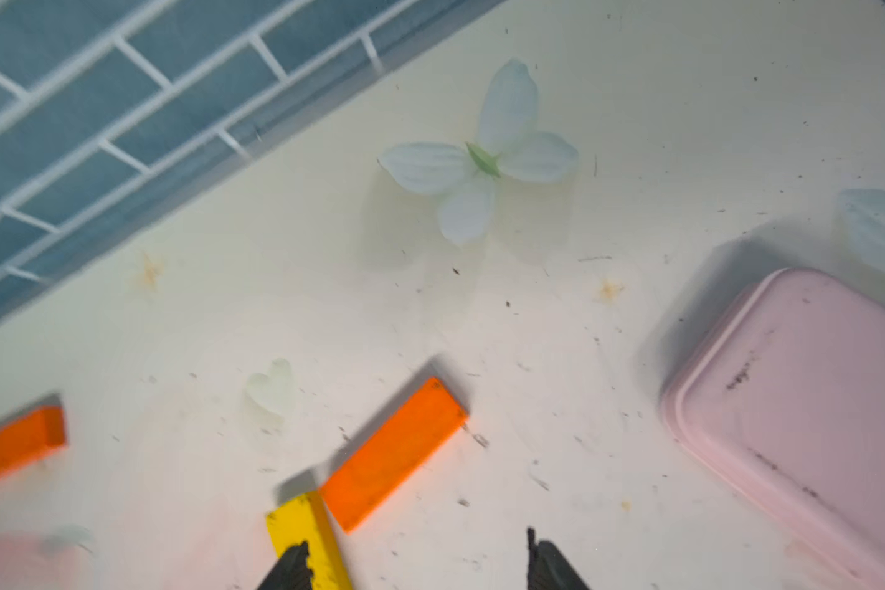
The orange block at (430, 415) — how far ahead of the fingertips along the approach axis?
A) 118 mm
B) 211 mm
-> A) 118 mm
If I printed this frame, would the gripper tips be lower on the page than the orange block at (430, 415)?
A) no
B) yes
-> B) yes
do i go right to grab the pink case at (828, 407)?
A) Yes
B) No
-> A) Yes
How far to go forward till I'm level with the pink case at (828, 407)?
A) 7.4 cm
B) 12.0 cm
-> A) 7.4 cm
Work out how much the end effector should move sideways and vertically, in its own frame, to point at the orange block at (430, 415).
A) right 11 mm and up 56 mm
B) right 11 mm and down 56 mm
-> B) right 11 mm and down 56 mm
